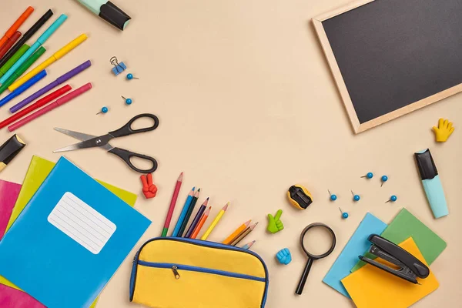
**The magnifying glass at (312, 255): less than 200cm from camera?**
yep

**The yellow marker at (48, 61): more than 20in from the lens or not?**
yep

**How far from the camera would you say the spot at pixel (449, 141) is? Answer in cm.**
113.0

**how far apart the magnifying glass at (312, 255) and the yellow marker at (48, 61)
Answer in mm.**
536

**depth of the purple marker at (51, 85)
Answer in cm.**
110.0

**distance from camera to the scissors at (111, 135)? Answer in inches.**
43.3

